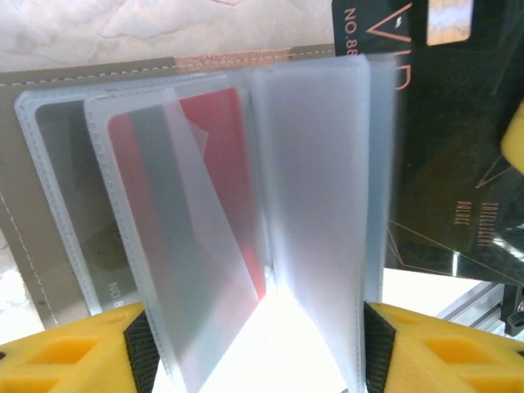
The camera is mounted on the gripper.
<question>To slide the black card at [442, 163] away from the red card at [221, 163], which way do I push it, left or right, from the camera's view?</question>
<answer>Right</answer>
<question>To shift a digital zoom from framing the black card at [442, 163] to framing the red card at [221, 163], which horizontal direction must the view pan in the image, right or left?</question>
<answer>Left</answer>
